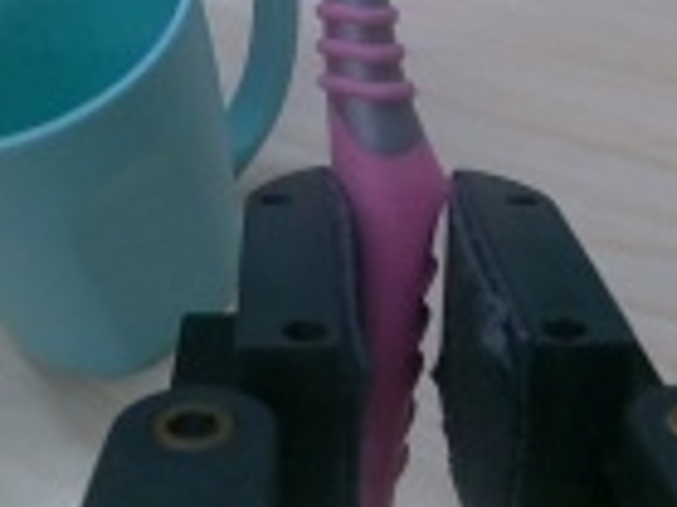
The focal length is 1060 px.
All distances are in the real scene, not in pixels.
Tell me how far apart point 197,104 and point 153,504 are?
180 millimetres

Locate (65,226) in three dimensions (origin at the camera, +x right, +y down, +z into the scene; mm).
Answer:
(-58, -6, 225)

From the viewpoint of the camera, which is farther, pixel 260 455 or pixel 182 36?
pixel 182 36

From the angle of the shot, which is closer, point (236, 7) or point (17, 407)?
point (17, 407)

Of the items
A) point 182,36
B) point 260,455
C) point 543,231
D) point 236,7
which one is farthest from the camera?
point 236,7

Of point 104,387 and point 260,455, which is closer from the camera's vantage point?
point 260,455

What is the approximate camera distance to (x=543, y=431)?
0.08m

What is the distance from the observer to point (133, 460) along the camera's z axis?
0.07m

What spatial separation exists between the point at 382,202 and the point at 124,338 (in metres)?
0.18

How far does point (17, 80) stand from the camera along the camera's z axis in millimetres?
284

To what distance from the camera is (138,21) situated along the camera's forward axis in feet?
0.90

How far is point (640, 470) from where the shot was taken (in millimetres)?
70

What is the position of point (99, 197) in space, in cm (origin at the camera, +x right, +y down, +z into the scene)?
(-5.1, -1.2, 22.3)

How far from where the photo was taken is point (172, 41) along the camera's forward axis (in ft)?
0.70

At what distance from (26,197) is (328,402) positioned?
15.4 cm

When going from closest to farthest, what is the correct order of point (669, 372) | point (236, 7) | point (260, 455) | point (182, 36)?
point (260, 455), point (182, 36), point (669, 372), point (236, 7)

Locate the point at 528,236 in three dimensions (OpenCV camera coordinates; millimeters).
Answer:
(16, -2, 90)

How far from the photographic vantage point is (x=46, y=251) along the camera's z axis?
231 mm

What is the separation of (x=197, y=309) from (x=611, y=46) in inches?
6.37

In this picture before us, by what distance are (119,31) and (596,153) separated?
143mm

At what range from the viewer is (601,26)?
0.35 m

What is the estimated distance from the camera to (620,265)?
292mm
